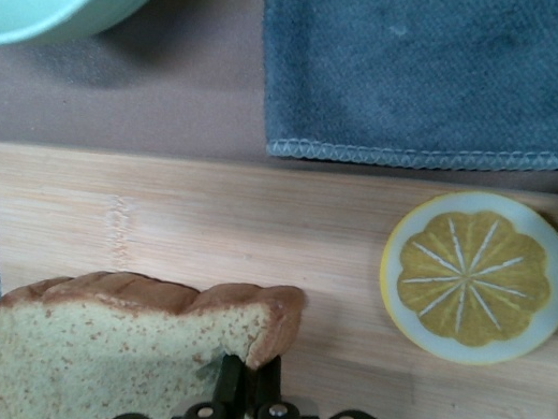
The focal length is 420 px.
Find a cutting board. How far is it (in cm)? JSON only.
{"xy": [200, 224], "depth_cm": 16.3}
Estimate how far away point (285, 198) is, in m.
0.151
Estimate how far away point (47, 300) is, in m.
0.168
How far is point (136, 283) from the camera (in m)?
0.169
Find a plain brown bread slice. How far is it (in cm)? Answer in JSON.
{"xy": [88, 349], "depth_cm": 16.6}
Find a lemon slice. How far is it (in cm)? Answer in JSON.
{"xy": [476, 272], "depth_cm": 13.4}
